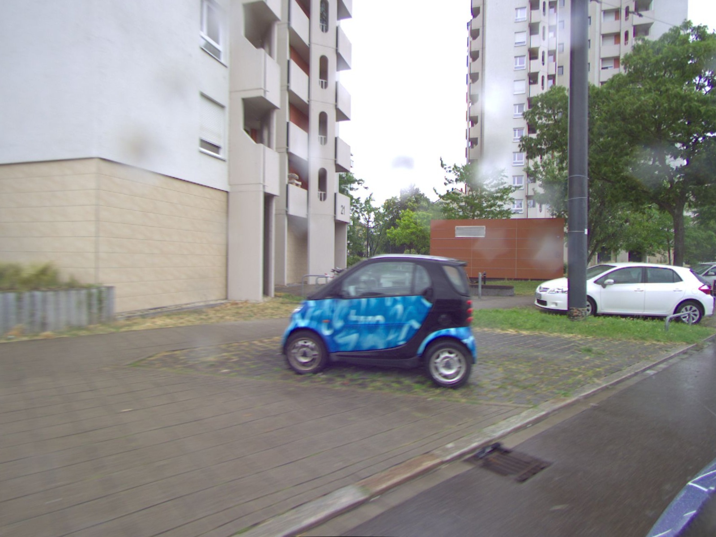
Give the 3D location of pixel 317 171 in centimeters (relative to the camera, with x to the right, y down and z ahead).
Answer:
(-198, -449, 2120)

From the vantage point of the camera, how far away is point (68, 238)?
889 centimetres

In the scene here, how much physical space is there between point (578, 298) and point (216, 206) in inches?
378

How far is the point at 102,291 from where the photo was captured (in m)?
8.42

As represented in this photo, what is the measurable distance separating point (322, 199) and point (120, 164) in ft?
49.4

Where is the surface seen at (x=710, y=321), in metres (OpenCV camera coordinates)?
(9.27, 1.35, 11.97)

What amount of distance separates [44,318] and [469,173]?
27.3 metres

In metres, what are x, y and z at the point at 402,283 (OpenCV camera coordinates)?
(0.66, 0.22, 6.62)

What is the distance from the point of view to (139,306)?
9.78 m

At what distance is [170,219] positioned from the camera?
10.6 meters

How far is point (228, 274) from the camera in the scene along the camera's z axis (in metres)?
13.0

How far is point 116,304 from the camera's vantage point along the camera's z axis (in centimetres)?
915

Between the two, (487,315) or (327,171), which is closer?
(487,315)

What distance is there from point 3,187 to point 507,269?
23402mm

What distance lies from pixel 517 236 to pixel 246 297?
18.2 meters

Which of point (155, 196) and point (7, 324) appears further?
point (155, 196)

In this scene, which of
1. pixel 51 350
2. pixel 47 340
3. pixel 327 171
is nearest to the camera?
pixel 51 350

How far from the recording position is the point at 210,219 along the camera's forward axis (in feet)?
40.1

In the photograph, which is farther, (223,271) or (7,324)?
(223,271)

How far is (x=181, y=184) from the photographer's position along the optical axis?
36.0 ft

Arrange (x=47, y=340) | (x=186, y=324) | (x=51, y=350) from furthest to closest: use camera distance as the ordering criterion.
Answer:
(x=186, y=324)
(x=47, y=340)
(x=51, y=350)

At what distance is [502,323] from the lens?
32.7 ft

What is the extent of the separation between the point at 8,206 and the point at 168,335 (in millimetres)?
5235
